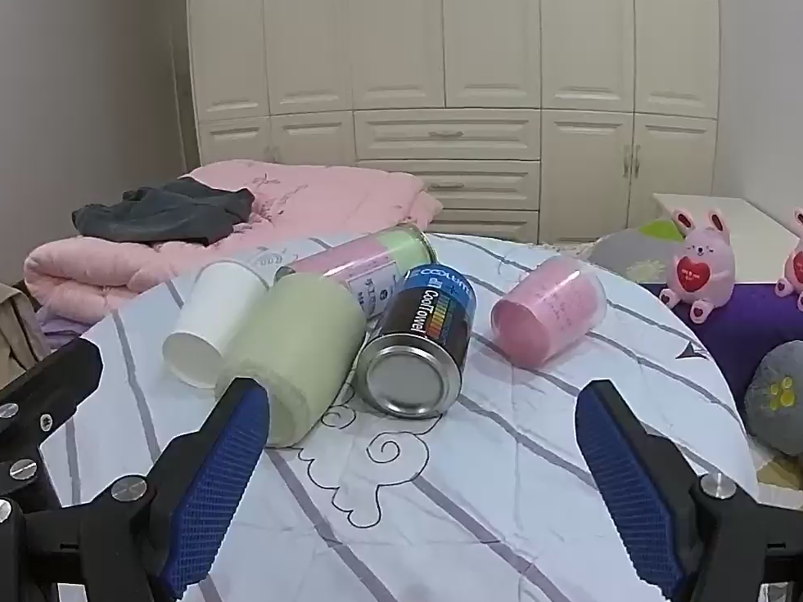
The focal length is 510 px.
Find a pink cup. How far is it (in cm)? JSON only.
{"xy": [558, 303], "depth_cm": 34.6}
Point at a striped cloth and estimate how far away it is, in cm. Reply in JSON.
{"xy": [421, 588], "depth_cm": 18.8}
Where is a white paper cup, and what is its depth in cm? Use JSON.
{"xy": [226, 292], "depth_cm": 35.9}
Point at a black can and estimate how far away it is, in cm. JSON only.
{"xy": [412, 362], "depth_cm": 28.9}
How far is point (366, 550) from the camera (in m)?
0.21
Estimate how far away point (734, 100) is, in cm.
165.5
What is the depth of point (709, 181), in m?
1.95
